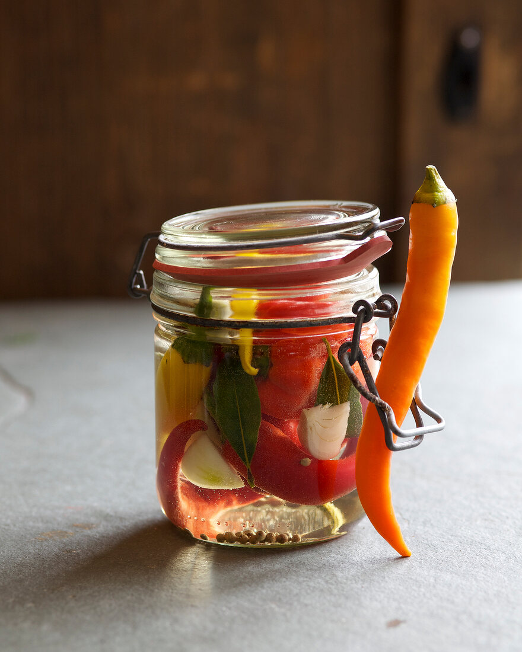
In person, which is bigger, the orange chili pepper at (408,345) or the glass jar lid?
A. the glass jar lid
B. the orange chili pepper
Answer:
B
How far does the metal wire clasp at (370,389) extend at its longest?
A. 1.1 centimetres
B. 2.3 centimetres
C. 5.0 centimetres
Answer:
C
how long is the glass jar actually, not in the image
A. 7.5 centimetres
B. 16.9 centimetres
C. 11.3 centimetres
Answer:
C
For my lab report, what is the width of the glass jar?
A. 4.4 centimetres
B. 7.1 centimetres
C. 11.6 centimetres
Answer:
B
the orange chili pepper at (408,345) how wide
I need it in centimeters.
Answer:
1.4 centimetres
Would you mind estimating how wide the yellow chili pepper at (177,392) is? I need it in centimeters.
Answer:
1.6 centimetres
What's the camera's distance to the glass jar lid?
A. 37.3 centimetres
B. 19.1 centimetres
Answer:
A
